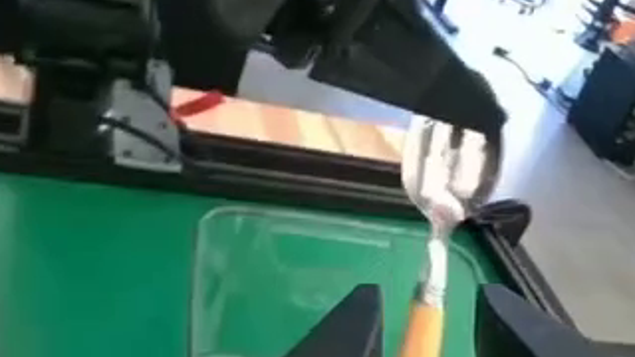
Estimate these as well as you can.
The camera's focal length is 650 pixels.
Q1. is the spot at <449, 118> further away than 40 centimeters from cam
A1. no

Q2. Are the camera and the spot at <556, 248> more than 570 centimeters apart?
A2. no

Q3. Camera-to-spot at <276, 316> range?
A3. 44.8 centimeters

